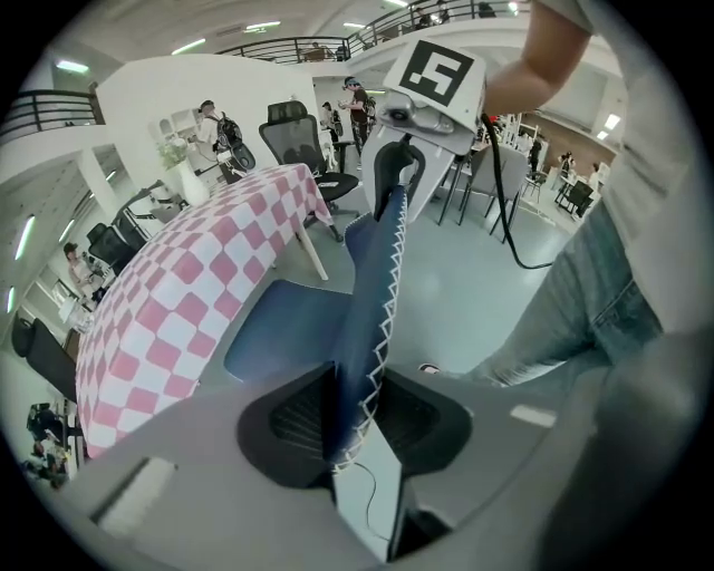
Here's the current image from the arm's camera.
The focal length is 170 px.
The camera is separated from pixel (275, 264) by 133 centimeters.
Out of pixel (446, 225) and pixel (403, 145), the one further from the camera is pixel (446, 225).
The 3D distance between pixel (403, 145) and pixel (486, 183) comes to 141 centimeters.
